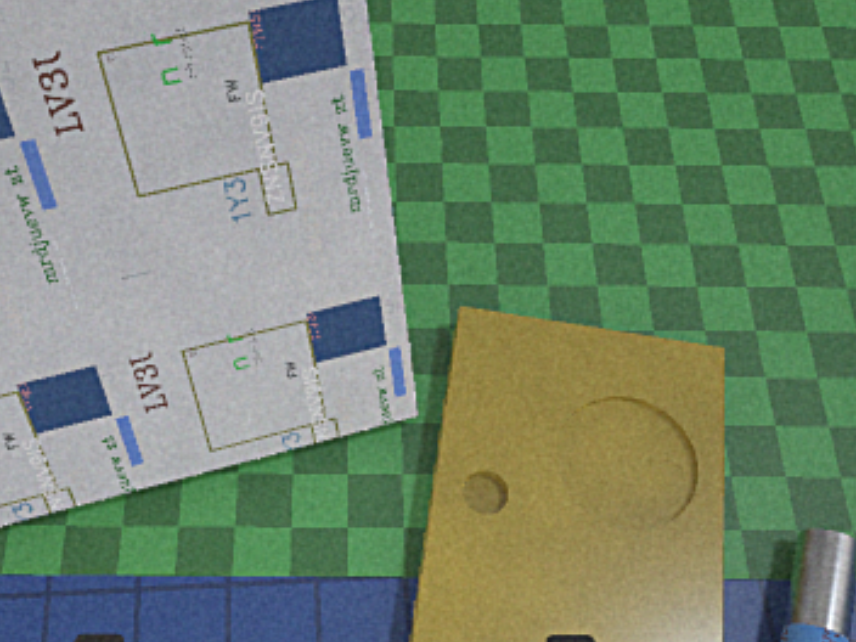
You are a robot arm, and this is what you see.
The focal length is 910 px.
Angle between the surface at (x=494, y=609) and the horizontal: 0°
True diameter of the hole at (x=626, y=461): 2 inches
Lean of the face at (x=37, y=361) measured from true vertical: 33°
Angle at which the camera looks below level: 61°
